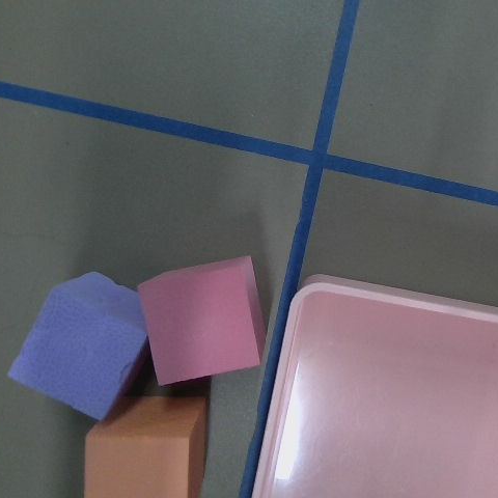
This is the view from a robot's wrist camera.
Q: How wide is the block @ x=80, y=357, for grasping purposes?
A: 62 mm.
